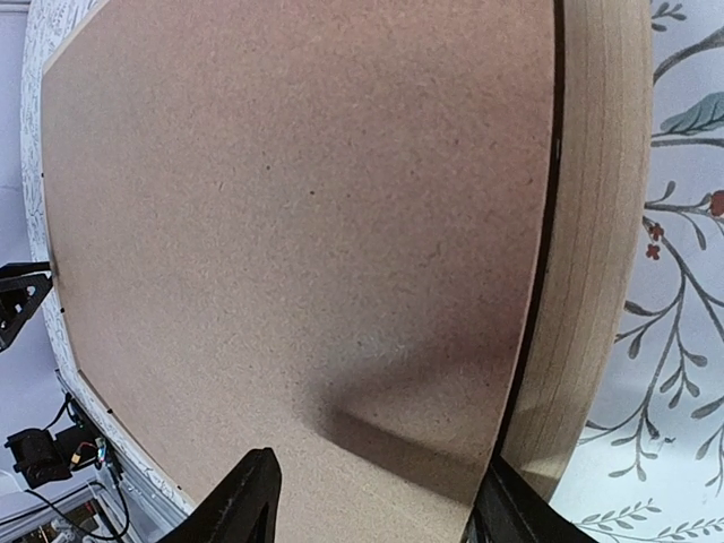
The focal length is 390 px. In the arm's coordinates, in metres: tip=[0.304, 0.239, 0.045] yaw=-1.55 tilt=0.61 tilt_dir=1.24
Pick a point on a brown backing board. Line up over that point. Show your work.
Brown backing board: pixel (295, 191)
Where the gripper would land: (402, 432)
Error right in the image ~ -0.036 m
Error up in the image ~ 0.069 m
Image right, in the arm's axes = (cos(yaw), sin(yaw)) = (cos(-1.55), sin(-1.55)) = (0.021, -1.000)
Image up, in the arm's axes = (-sin(yaw), cos(yaw)) = (1.000, 0.021)
Move = error right * image right + error up * image up = -0.036 * (0.021, -1.000) + 0.069 * (1.000, 0.021) = (0.068, 0.037) m
New position = tip + move = (0.304, 0.239) + (0.068, 0.037) = (0.372, 0.276) m
Distance to move = sqrt(0.068**2 + 0.037**2) = 0.077 m
Already lined up (within 0.02 m)? 0.077 >= 0.02, so no
